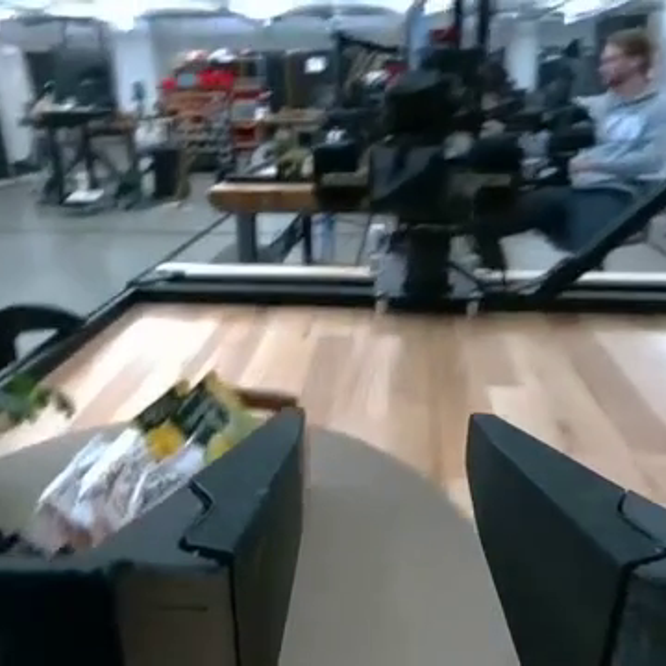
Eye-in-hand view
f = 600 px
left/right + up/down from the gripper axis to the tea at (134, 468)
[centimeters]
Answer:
The gripper should go 11.1 cm to the left and 10.0 cm down.
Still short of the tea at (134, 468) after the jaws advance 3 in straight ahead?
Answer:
yes
